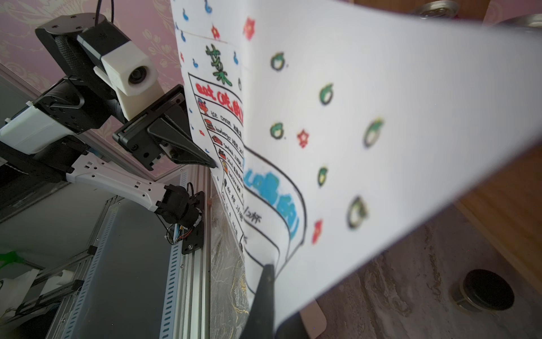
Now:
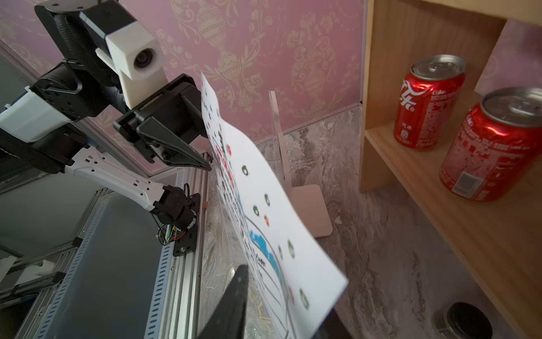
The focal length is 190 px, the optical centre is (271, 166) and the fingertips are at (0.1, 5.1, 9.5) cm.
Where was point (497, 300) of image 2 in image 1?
[514, 258]
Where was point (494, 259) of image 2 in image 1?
[508, 215]
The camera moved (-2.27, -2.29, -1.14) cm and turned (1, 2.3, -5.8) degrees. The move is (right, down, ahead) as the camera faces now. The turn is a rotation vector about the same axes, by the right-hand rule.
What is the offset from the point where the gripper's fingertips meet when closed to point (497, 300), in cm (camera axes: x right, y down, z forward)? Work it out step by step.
Match in image 1: (514, 258)
Lens distortion: small, but non-square pixels can throw off triangulation
Depth ≈ 18.8 cm
Right of the camera ≈ 22.4 cm
Down from the camera ≈ 12.4 cm
Offset = (right, down, depth) - fingertips = (22.4, 12.4, 18.8) - (0.1, 5.1, 9.5) = (22.3, 7.3, 9.3) cm
Between the fingers? no
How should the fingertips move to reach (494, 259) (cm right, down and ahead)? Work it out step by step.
Match in image 1: (508, 215)
Lens distortion: small, but non-square pixels can throw off triangulation
Depth ≈ 20.2 cm
Right of the camera ≈ 23.7 cm
Down from the camera ≈ 9.3 cm
Offset = (right, down, depth) - fingertips = (23.7, 9.3, 20.2) - (0.1, 5.1, 9.5) = (23.6, 4.2, 10.7) cm
Between the fingers? no
